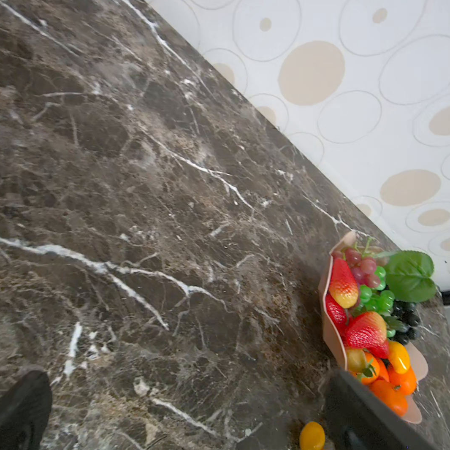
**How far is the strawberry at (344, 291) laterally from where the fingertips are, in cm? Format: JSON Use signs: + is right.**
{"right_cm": 21}

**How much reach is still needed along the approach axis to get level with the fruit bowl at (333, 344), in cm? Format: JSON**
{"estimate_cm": 20}

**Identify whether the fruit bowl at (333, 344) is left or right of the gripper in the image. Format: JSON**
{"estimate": "right"}

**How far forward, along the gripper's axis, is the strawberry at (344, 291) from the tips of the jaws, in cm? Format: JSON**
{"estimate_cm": 23}

